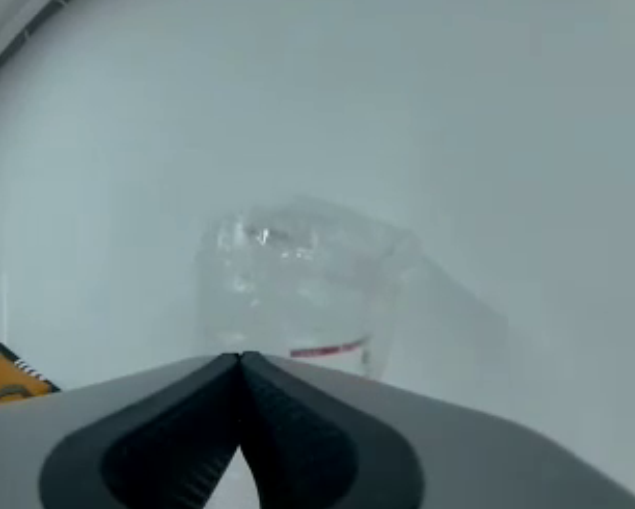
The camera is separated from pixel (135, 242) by 809 mm.
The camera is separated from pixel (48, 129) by 1006 mm.
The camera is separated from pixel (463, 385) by 554 mm.
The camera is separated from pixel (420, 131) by 573 mm.
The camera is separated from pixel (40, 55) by 1092 mm.
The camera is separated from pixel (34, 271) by 1020 mm.
